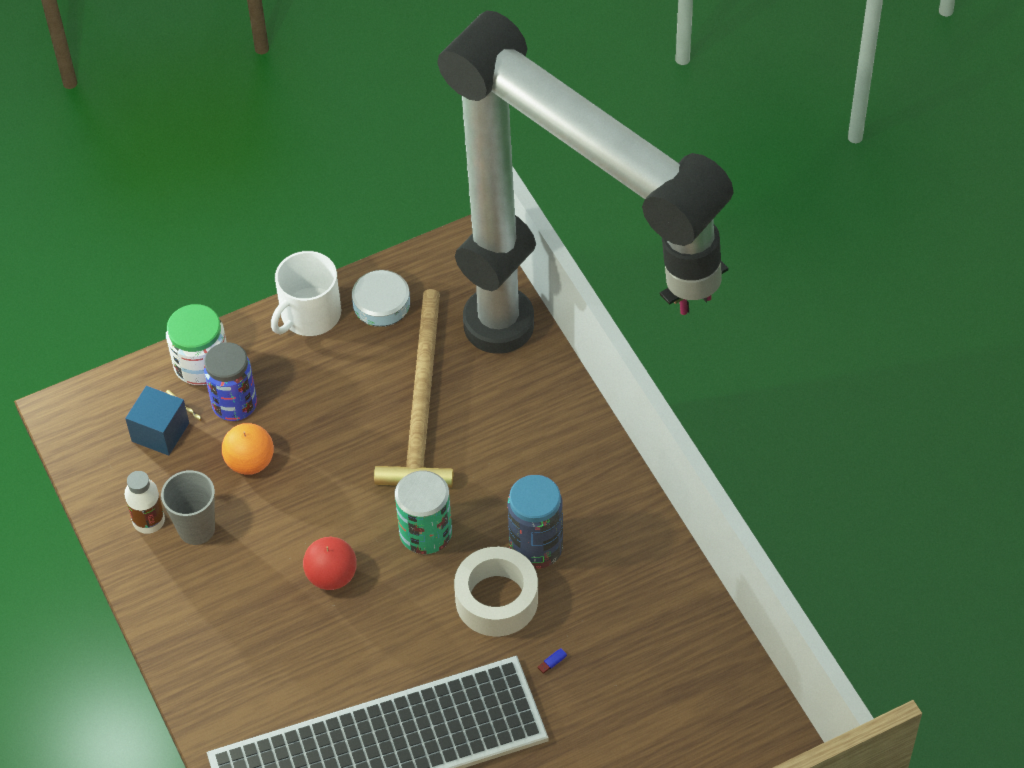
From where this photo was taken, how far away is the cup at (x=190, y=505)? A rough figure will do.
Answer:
348 centimeters
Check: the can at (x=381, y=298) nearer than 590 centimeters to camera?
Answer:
yes
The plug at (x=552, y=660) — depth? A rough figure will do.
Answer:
335 centimeters
